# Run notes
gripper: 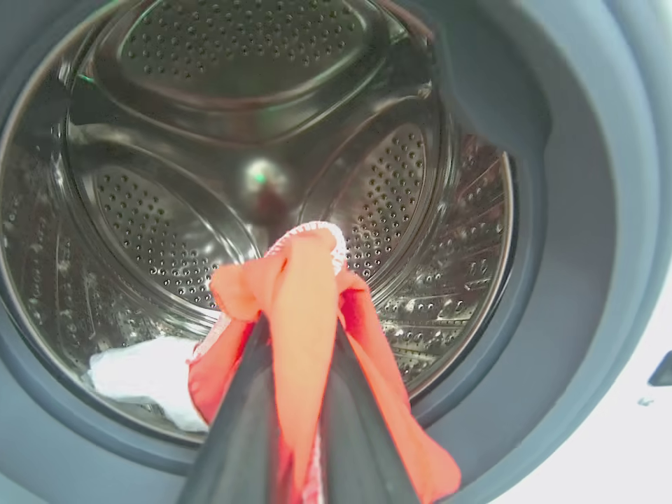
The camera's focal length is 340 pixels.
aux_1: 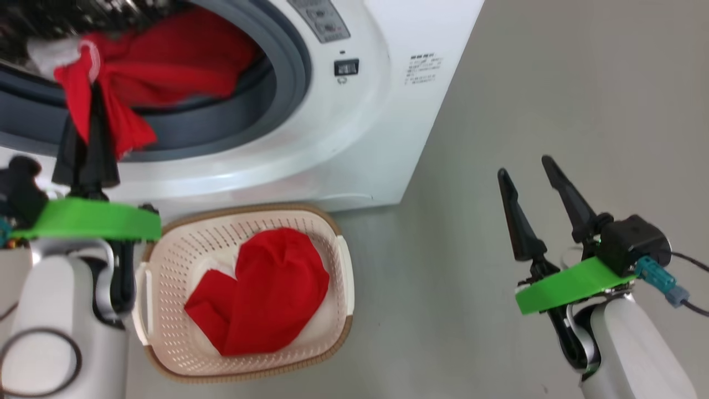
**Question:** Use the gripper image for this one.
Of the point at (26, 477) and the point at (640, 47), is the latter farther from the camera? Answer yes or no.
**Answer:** no

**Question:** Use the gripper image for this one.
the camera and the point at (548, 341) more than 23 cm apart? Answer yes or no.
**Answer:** no

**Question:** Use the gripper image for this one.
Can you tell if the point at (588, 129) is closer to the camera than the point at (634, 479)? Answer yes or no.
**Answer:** yes

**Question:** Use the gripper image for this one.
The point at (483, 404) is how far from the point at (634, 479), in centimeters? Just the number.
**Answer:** 10.8

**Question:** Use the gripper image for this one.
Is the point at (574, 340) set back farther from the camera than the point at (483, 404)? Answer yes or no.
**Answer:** no

